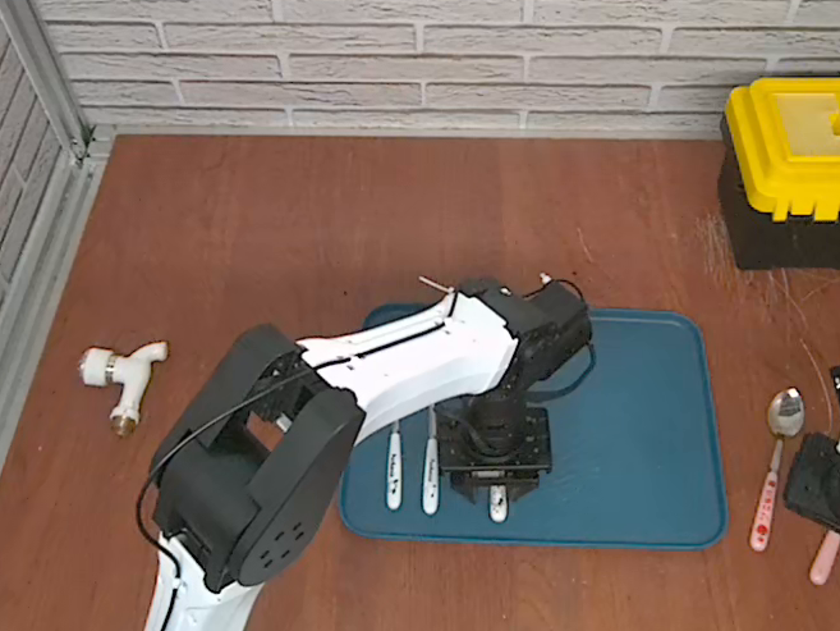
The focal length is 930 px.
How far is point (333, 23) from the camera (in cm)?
113.4
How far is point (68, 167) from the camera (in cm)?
125.8
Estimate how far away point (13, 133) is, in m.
1.120
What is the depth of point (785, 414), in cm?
96.2
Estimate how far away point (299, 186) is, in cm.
118.0
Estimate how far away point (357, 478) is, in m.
0.921
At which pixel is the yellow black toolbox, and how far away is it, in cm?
(822, 172), 97.2 cm
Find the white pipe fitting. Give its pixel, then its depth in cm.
(99, 365), 97.3 cm
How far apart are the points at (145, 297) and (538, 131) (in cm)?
54.8
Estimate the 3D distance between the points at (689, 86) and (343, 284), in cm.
51.7
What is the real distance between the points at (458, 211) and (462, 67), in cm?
18.6
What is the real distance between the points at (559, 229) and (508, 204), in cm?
7.7
